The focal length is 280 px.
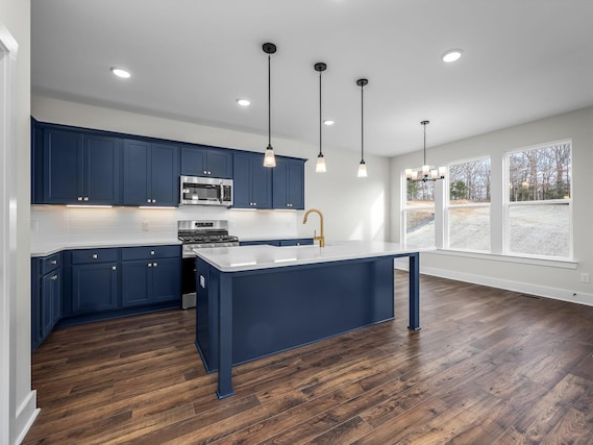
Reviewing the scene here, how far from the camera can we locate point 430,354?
8.18ft

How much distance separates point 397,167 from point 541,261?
11.5ft

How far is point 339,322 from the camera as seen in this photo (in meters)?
2.92

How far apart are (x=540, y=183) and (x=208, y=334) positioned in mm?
5308

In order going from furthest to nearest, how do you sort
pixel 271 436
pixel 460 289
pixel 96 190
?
1. pixel 460 289
2. pixel 96 190
3. pixel 271 436

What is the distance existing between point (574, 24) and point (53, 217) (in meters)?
5.78

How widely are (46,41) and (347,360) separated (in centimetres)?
382

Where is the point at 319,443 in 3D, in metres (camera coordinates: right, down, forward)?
(0.13, 1.21, 1.54)

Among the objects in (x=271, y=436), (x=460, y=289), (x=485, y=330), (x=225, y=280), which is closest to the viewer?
(x=271, y=436)

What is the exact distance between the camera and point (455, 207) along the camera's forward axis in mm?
5552

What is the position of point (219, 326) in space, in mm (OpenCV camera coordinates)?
(-531, 726, 1994)

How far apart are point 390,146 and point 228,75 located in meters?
3.91

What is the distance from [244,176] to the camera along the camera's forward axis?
4.74 m

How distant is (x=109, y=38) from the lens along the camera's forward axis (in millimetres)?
2508

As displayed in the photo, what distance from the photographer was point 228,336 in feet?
6.56

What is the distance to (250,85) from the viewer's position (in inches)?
130

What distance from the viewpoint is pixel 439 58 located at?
8.76 feet

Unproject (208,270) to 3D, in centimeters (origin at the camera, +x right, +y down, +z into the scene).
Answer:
(-68, 38, 224)

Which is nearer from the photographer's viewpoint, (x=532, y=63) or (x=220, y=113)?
(x=532, y=63)

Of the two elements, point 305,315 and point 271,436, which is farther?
point 305,315

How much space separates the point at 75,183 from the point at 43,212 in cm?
59

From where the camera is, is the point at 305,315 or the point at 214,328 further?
the point at 305,315

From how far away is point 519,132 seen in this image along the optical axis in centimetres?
449
